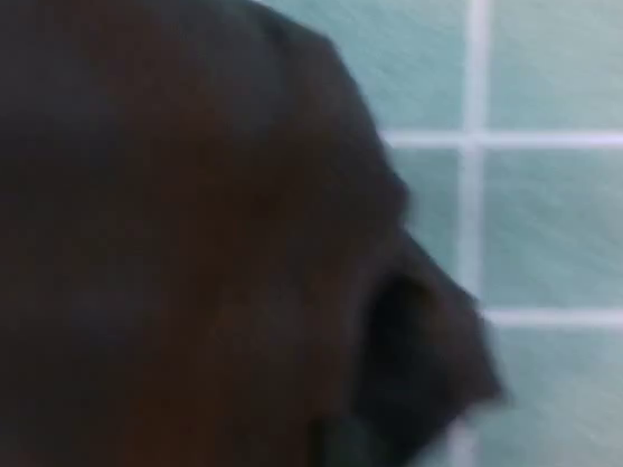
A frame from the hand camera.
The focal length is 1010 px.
distance from camera to the point at (465, 48): 0.227 m.
camera-to-point at (139, 231) distance: 0.227 m.
the point at (358, 446) / the point at (341, 409) distance: 0.132 m.
the point at (358, 446) depth: 0.105 m.
